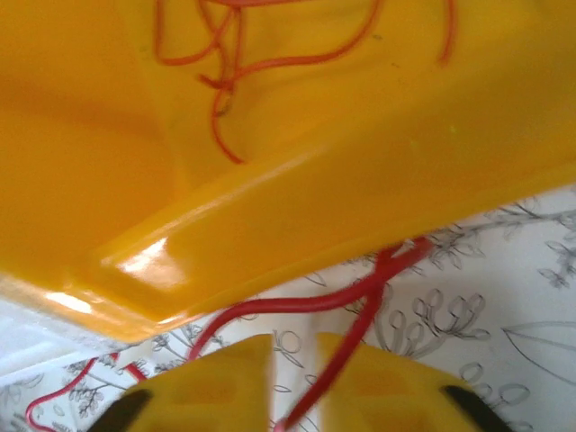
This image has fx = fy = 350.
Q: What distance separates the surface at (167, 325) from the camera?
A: Approx. 75 millimetres
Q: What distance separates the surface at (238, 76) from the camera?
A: Approx. 102 millimetres
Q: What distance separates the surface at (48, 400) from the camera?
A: Approx. 154 millimetres
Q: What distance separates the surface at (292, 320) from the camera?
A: Approx. 104 millimetres
